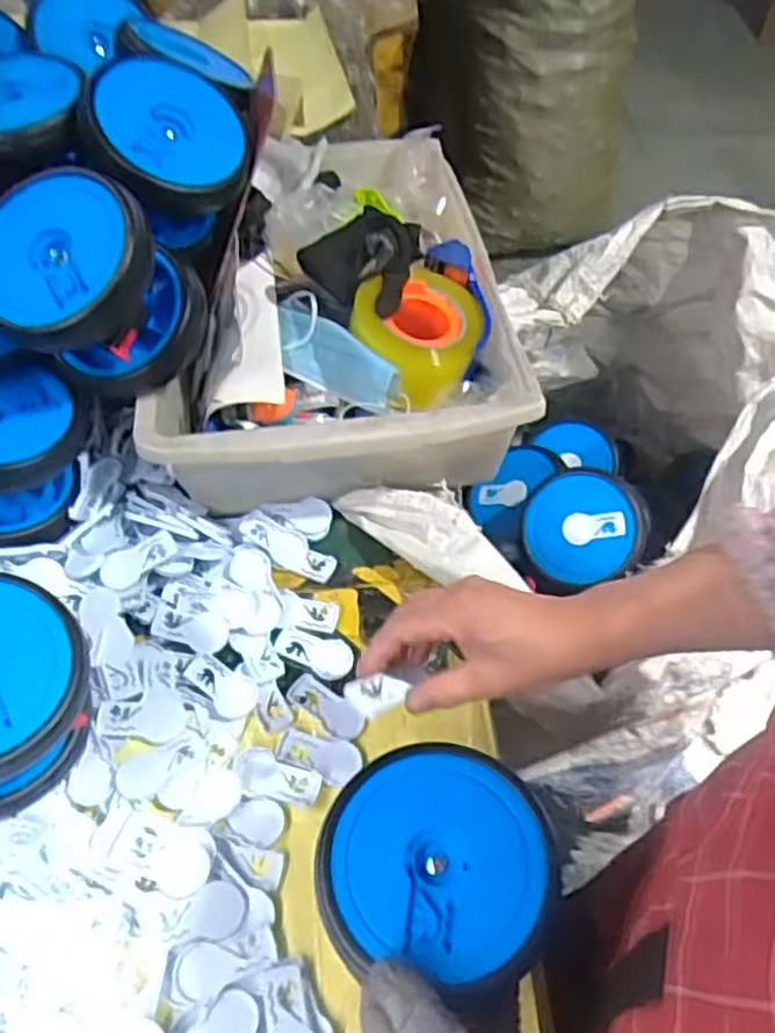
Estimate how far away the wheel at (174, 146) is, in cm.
63.6
